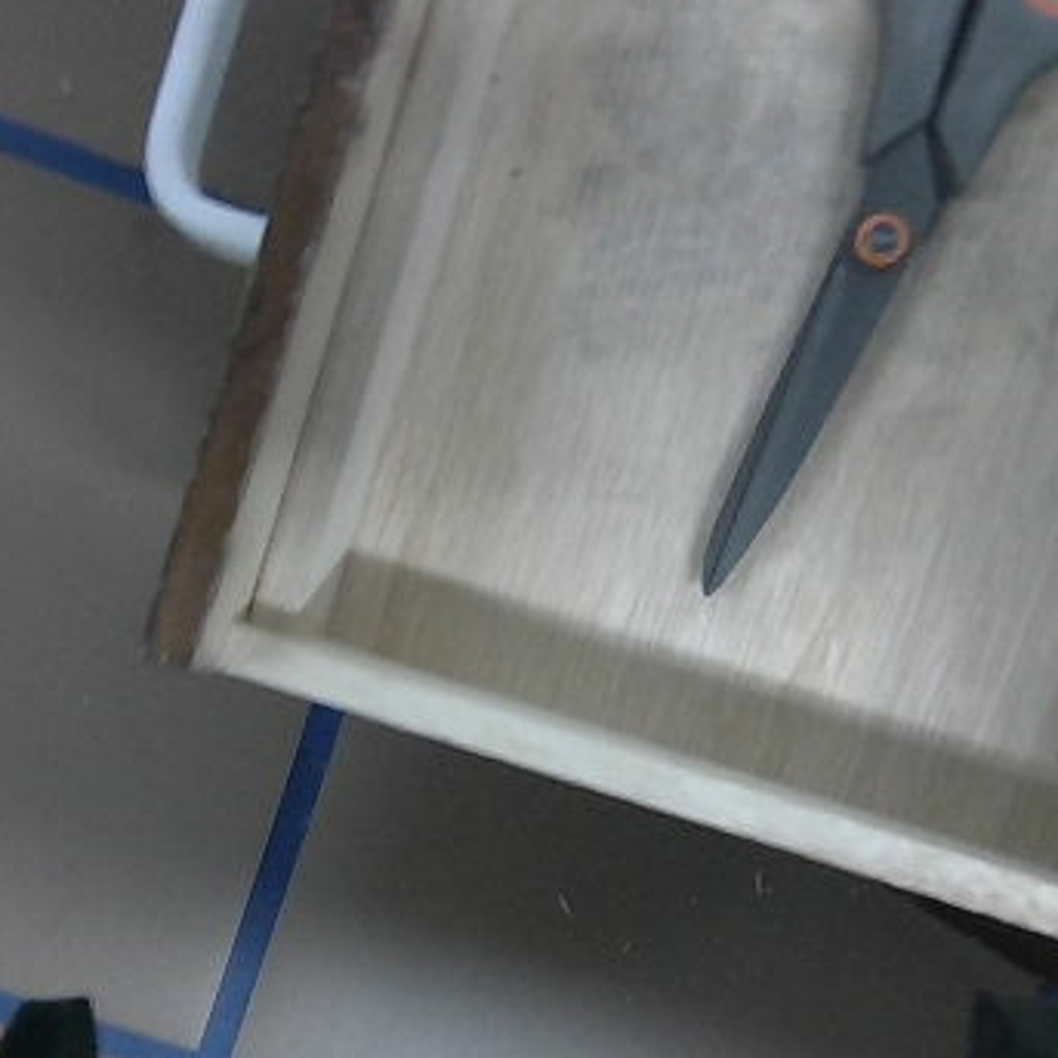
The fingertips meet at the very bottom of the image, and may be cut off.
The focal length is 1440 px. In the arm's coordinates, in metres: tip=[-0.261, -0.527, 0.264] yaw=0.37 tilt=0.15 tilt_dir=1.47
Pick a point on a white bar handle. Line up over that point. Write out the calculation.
White bar handle: pixel (214, 226)
Where the gripper would land: (431, 729)
Gap right in the picture ≈ -0.046 m
Gap up in the picture ≈ 0.114 m
Picture right, in the arm's axes = (cos(yaw), sin(yaw)) = (cos(0.37), sin(0.37)) = (0.932, 0.362)
Picture up, in the arm's axes = (-sin(yaw), cos(yaw)) = (-0.362, 0.932)
Move = gap right · picture right + gap up · picture up = -0.046 · (0.932, 0.362) + 0.114 · (-0.362, 0.932) = (-0.084, 0.090) m
New position = tip + move = (-0.261, -0.527) + (-0.084, 0.090) = (-0.345, -0.437) m
Distance to move = √((-0.084)² + 0.090²) = 0.123 m
Lined up before moving (within 0.02 m)? 0.123 ≥ 0.02, so no
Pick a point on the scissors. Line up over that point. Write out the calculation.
Scissors: pixel (982, 4)
Where the gripper would land: (431, 729)
Gap right in the picture ≈ 0.108 m
Gap up in the picture ≈ 0.161 m
Picture right, in the arm's axes = (cos(yaw), sin(yaw)) = (cos(0.37), sin(0.37)) = (0.932, 0.362)
Picture up, in the arm's axes = (-sin(yaw), cos(yaw)) = (-0.362, 0.932)
Move = gap right · picture right + gap up · picture up = 0.108 · (0.932, 0.362) + 0.161 · (-0.362, 0.932) = (0.042, 0.189) m
New position = tip + move = (-0.261, -0.527) + (0.042, 0.189) = (-0.219, -0.338) m
Distance to move = √(0.042² + 0.189²) = 0.194 m
Lined up before moving (within 0.02 m)? 0.194 ≥ 0.02, so no
